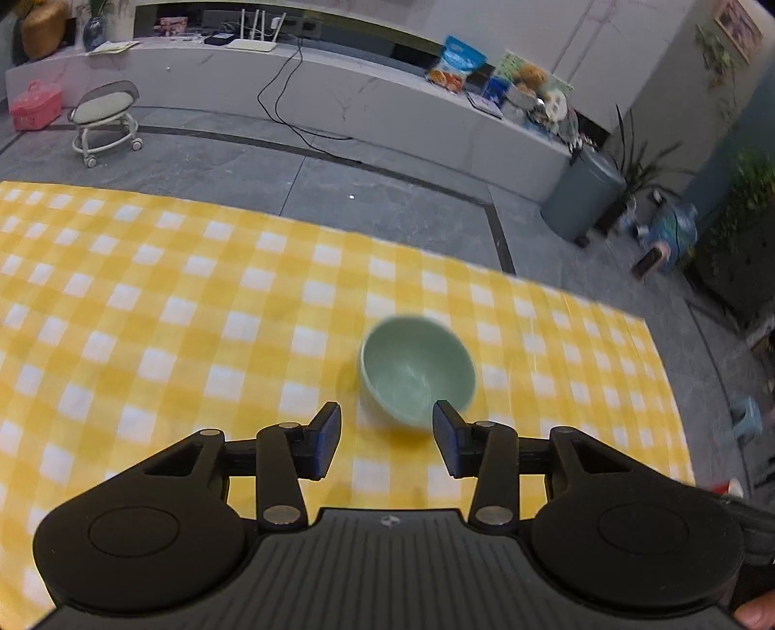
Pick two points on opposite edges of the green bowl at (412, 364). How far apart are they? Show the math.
Physical span ≈ 9.4 cm
Opposite edges: (371, 331), (462, 411)
Span in pixels = √((462 - 371)² + (411 - 331)²) = 121 px
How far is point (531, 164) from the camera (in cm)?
143.8
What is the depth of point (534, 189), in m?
1.535
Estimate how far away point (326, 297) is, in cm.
34.9
